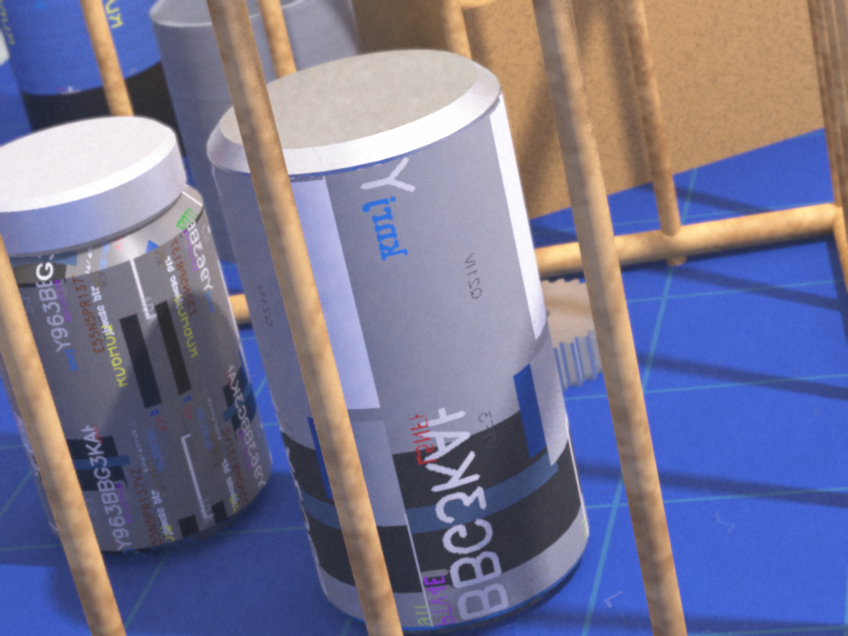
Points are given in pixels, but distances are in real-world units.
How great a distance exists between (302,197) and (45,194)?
0.308 ft

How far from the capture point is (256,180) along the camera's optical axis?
0.36 m

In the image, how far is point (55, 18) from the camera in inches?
31.45

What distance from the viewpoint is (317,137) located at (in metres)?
0.45

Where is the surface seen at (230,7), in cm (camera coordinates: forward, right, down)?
(35.0, -3.1, -5.0)

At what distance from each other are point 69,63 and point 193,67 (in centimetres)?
12.3

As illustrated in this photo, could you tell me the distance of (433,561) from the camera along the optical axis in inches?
19.09

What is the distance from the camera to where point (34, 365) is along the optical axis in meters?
0.38

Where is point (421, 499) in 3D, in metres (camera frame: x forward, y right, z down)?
(0.478, -0.001, 0.040)

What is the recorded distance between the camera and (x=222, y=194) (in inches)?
18.47

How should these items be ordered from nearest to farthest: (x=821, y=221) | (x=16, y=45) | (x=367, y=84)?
(x=367, y=84) → (x=821, y=221) → (x=16, y=45)

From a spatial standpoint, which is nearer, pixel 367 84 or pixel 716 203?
pixel 367 84

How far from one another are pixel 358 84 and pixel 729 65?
0.26 meters

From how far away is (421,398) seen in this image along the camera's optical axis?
46.8 cm

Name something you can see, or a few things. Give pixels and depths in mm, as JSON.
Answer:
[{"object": "can", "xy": [416, 334], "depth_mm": 462}]

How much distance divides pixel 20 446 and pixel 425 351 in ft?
0.69

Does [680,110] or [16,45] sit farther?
[16,45]

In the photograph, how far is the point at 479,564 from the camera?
19.15 inches
